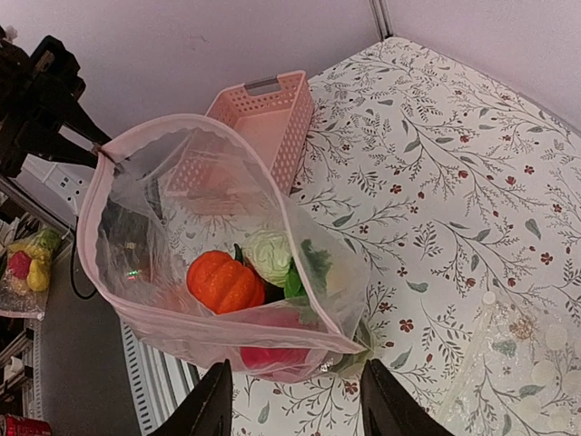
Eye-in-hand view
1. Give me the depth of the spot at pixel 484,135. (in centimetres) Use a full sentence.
Along the camera's viewing axis, the spot at pixel 484,135 is 42.1 centimetres out.
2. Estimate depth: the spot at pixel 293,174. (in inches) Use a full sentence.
The spot at pixel 293,174 has a depth from the camera of 20.2 inches.
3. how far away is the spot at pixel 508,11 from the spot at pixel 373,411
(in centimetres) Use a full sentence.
The spot at pixel 373,411 and the spot at pixel 508,11 sit about 60.4 centimetres from each other.
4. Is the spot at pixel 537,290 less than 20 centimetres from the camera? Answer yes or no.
no
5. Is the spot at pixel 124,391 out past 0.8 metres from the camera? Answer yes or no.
no
